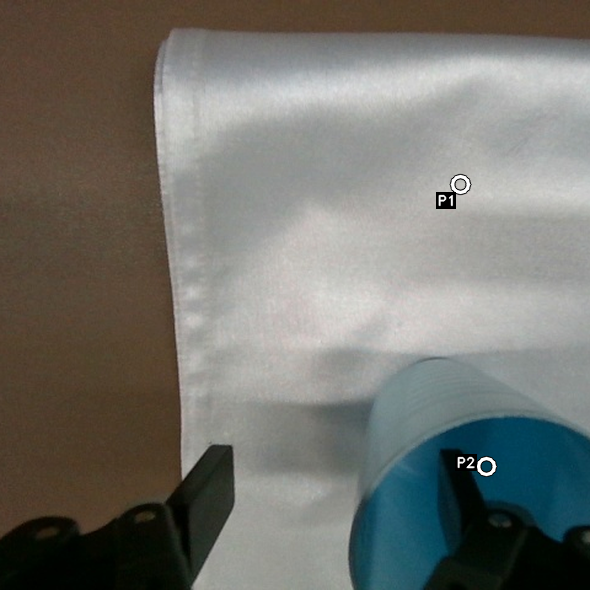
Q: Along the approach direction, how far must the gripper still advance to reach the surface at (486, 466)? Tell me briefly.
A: Looks like 1.1 inches.
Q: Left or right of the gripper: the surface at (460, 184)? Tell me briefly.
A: From what I can see, right.
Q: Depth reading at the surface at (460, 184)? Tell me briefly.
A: About 7.2 inches.
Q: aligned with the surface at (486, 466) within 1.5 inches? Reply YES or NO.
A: NO
